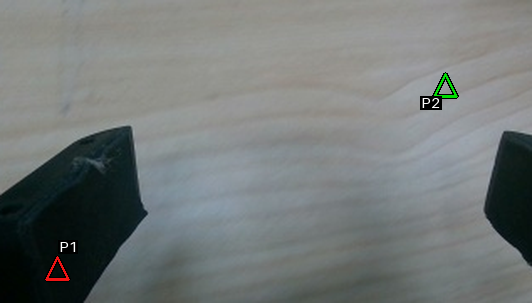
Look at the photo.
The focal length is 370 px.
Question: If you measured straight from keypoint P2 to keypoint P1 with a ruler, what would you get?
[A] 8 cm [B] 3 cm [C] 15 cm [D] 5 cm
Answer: [C] 15 cm

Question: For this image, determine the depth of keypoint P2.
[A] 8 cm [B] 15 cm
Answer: [B] 15 cm

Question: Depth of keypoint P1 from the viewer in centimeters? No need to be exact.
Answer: 7 cm

